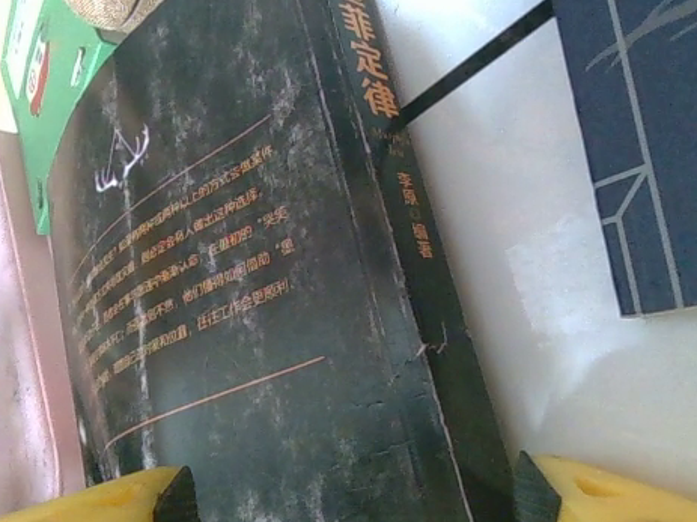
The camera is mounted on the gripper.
> Estimate how far the point at 202,172 lies from the point at 682,433 in the physical scene. Measure in meters. Digits only.
0.10
> Would you say the point at 202,172 is behind the point at 563,283, depth-wise, from the camera's view? Return a boolean.
true
> Report the depth value at the point at 468,306. Measure in meters. Digits only.
0.11
> Please compare the point at 283,155 and the point at 682,433 and say which is nearer to the camera.
point at 682,433
> What depth does the camera see the point at 529,346 at? Measure in meters. Digits only.
0.10
